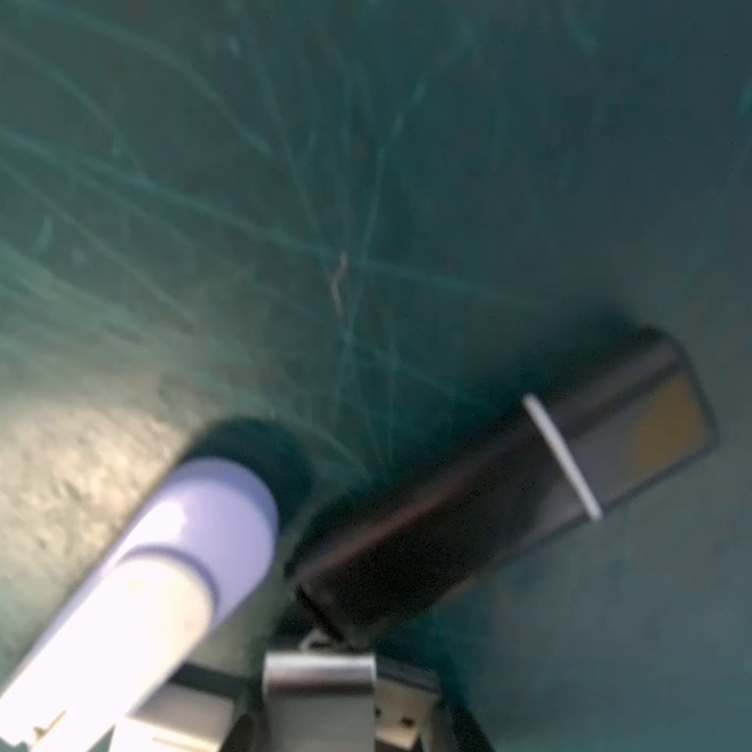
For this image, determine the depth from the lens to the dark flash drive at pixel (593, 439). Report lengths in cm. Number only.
6.8
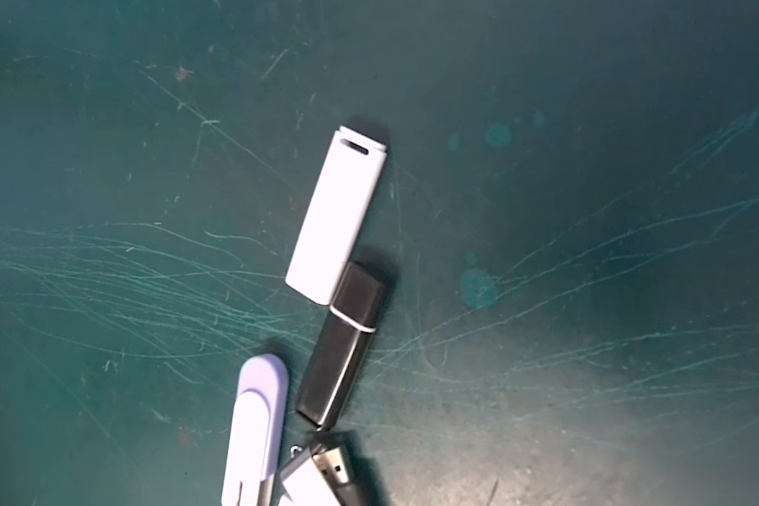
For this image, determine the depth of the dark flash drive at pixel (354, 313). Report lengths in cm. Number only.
16.9
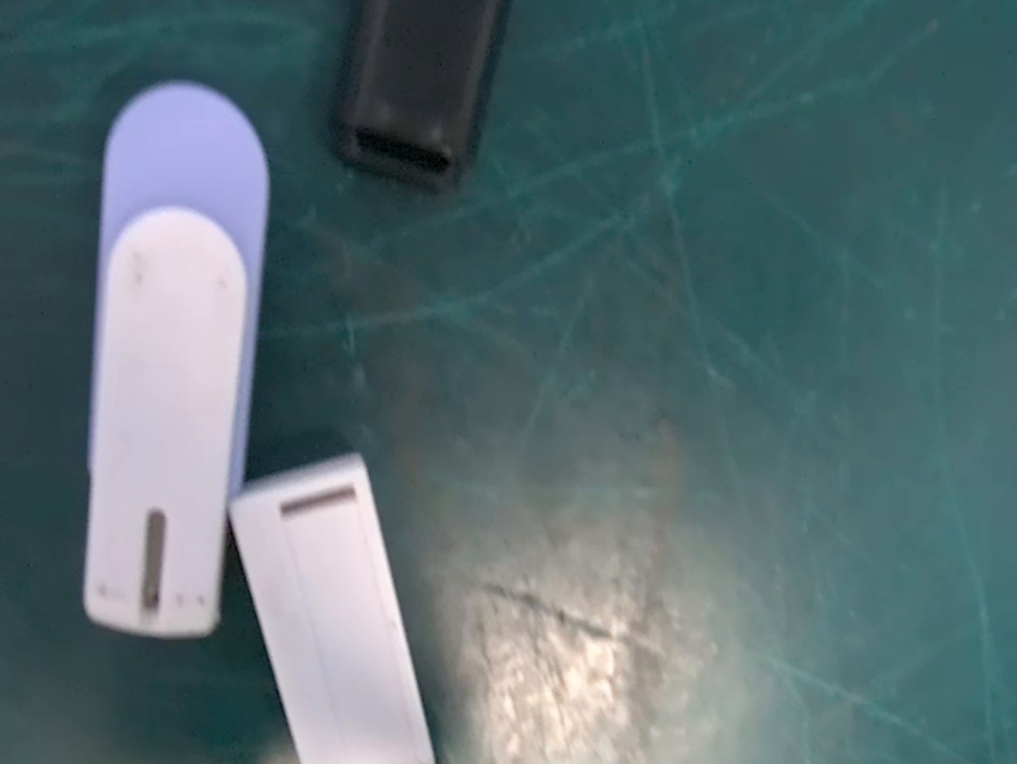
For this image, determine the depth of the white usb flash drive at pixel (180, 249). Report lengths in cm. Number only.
9.2
